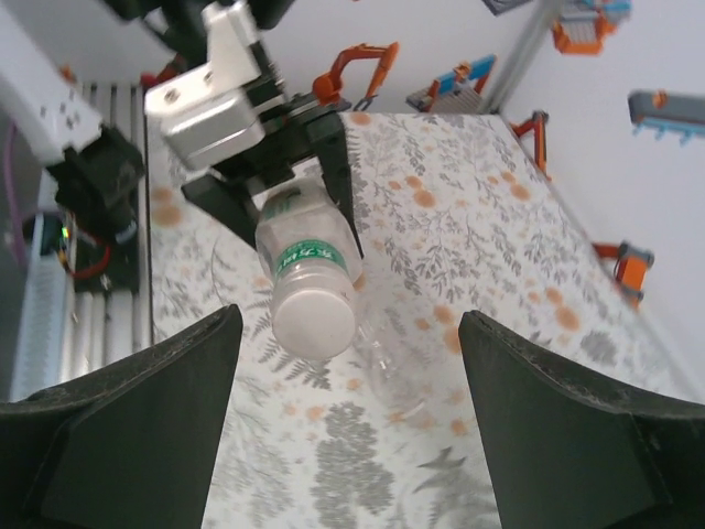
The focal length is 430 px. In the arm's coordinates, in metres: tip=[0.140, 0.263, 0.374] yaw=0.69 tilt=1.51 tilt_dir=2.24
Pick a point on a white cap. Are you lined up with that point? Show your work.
White cap: pixel (314, 317)
Spot straight below the gripper: (271, 493)
Gap right in the image ≈ -0.008 m, after correcting for the viewing angle (in raw pixels, the point is right of the landing spot)
Gap up in the image ≈ 0.021 m
Image right, in the arm's axes = (cos(yaw), sin(yaw)) = (cos(0.69), sin(0.69)) = (0.771, 0.637)
Image up, in the arm's axes = (-sin(yaw), cos(yaw)) = (-0.637, 0.771)
Move = gap right · image right + gap up · image up = -0.008 · (0.771, 0.637) + 0.021 · (-0.637, 0.771) = (-0.020, 0.011) m
New position = tip + move = (0.140, 0.263) + (-0.020, 0.011) = (0.120, 0.274) m
Length of the move = √((-0.020)² + 0.011²) = 0.023 m
Lined up (within 0.02 m)? 0.023 ≥ 0.02, so no
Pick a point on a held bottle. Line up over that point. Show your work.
Held bottle: pixel (305, 238)
Spot straight below the gripper: (271, 493)
Gap right in the image ≈ -0.013 m, after correcting for the viewing angle (in raw pixels, the point is right of the landing spot)
Gap up in the image ≈ 0.083 m
Image right, in the arm's axes = (cos(yaw), sin(yaw)) = (cos(0.69), sin(0.69)) = (0.771, 0.637)
Image up, in the arm's axes = (-sin(yaw), cos(yaw)) = (-0.637, 0.771)
Move = gap right · image right + gap up · image up = -0.013 · (0.771, 0.637) + 0.083 · (-0.637, 0.771) = (-0.063, 0.056) m
New position = tip + move = (0.140, 0.263) + (-0.063, 0.056) = (0.077, 0.319) m
Length of the move = √((-0.063)² + 0.056²) = 0.084 m
Lined up before the move (within 0.02 m)? 0.084 ≥ 0.02, so no
